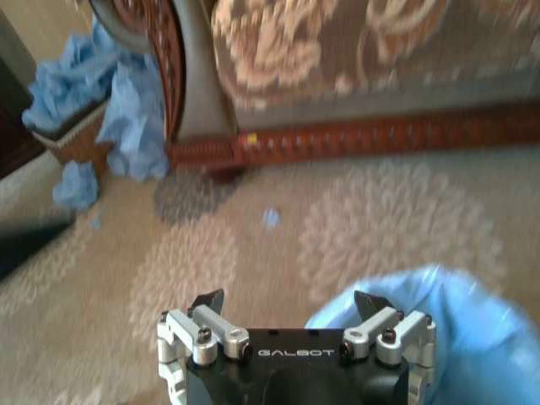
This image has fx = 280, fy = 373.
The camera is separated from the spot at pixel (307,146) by 742 mm.
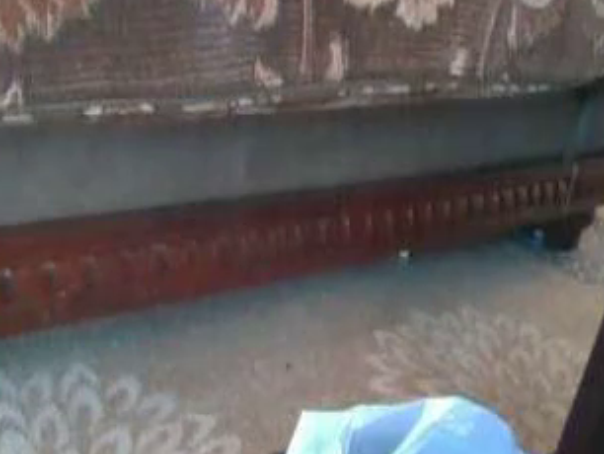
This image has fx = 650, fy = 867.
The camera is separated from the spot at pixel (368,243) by 892 mm.
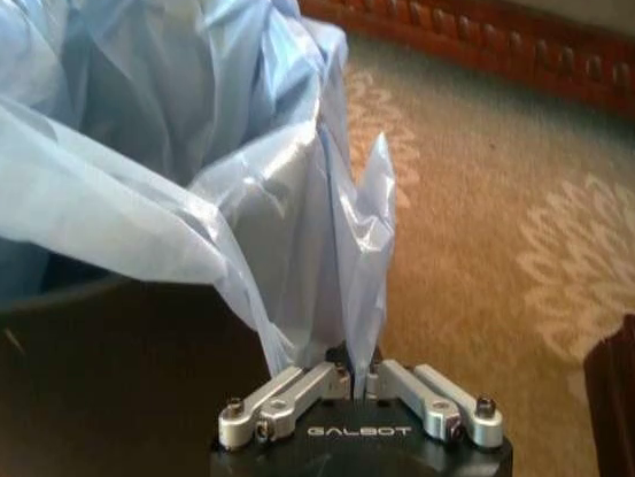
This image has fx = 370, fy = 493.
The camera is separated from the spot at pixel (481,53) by 590 mm.
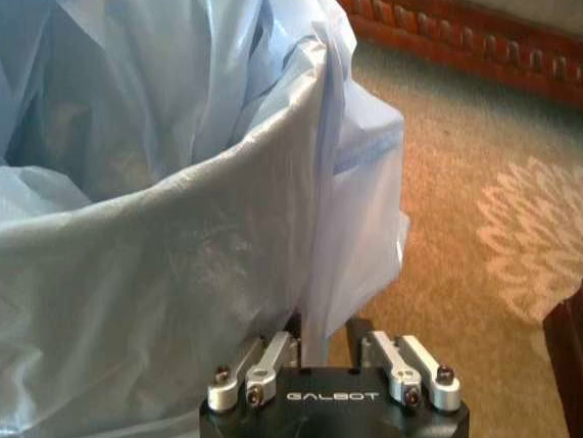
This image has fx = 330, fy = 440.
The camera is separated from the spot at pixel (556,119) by 700 mm.
